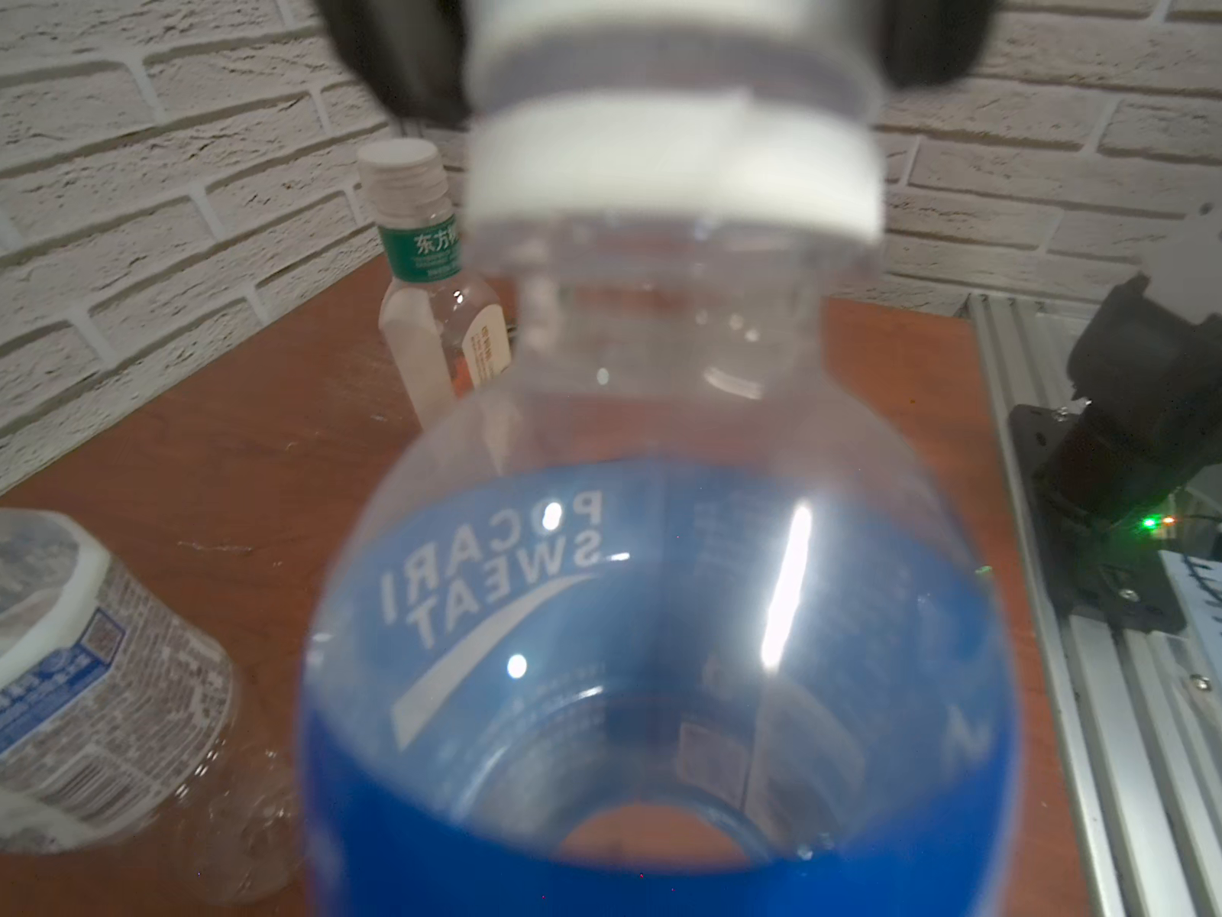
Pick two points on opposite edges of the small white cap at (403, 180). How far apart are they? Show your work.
Physical size ≈ 4.2 cm
Edge pixels: (363, 190), (444, 171)
Size in pixels = √((444 − 363)² + (190 − 171)²) = 83 px
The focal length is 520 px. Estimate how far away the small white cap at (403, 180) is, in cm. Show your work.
Distance = focal length × physical size ÷ size in pixels = 520 × 4.2 ÷ 83 = 26.3 cm
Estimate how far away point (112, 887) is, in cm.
22.7
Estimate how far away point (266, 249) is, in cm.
61.8
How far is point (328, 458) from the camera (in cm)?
41.9
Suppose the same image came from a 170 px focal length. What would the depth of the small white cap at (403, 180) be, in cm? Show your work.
Distance = focal length × physical size ÷ size in pixels = 170 × 4.2 ÷ 83 = 8.6 cm
